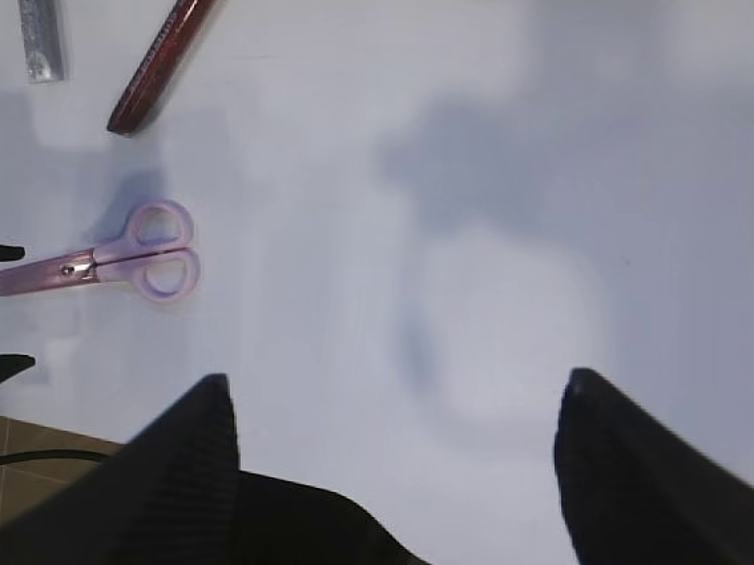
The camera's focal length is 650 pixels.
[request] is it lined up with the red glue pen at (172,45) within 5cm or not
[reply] no
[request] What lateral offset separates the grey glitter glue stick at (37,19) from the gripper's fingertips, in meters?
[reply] 0.182 left
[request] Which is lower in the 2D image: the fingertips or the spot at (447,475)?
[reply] the spot at (447,475)
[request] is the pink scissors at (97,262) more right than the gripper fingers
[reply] no
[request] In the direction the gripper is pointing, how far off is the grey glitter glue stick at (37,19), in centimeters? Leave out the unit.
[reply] 27.4
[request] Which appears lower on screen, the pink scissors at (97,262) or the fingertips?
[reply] the fingertips
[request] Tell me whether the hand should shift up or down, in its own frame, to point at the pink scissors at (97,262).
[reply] down
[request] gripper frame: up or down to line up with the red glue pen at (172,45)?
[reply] up
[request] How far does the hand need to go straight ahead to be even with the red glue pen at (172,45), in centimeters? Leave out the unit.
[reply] 24.9
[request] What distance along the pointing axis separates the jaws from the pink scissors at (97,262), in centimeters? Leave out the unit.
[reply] 22.0
